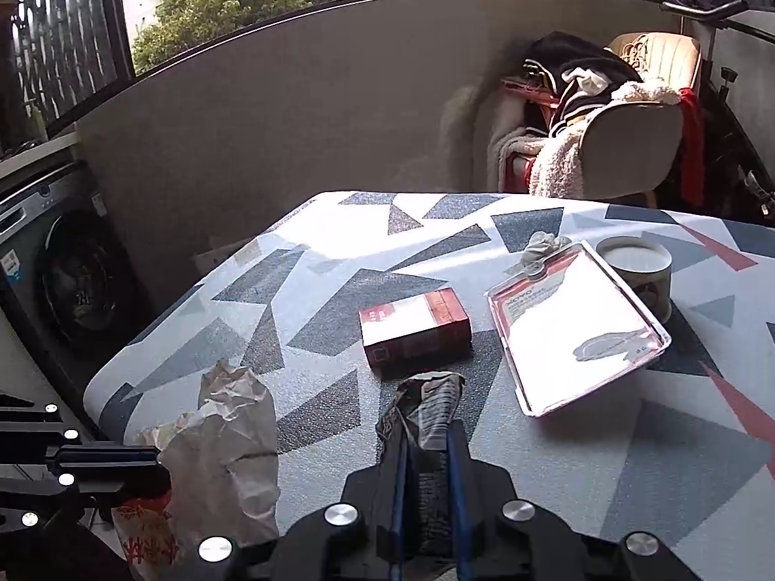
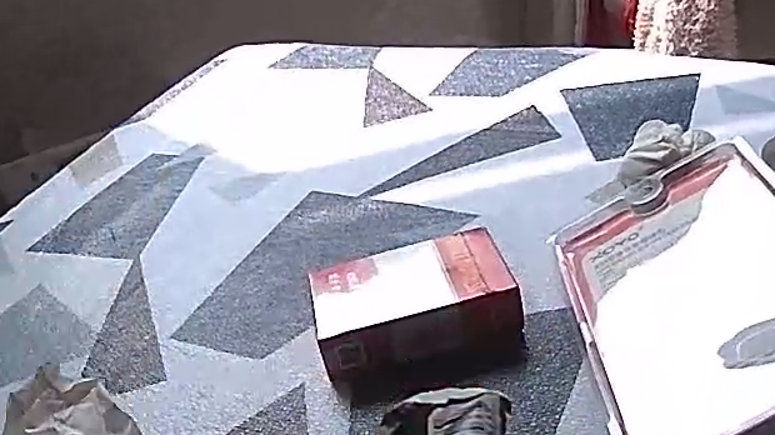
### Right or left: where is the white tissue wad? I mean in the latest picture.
right

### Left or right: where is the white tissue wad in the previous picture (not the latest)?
right

